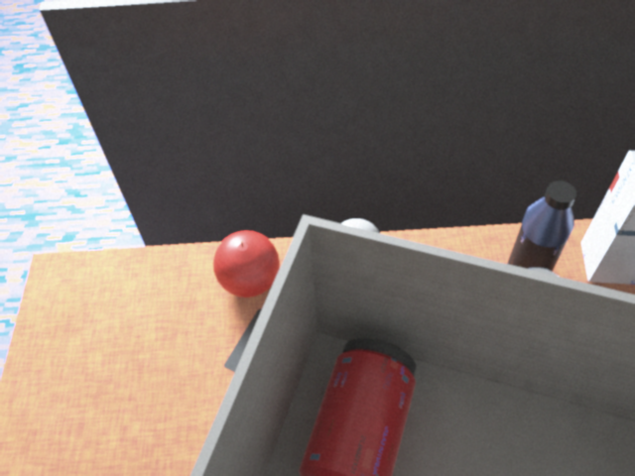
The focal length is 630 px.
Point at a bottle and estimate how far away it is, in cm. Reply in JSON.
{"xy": [545, 229], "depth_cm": 69.3}
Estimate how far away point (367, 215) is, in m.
1.388
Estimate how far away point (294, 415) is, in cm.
70.2
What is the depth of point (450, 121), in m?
1.170
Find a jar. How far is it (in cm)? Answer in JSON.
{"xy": [362, 412], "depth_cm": 61.1}
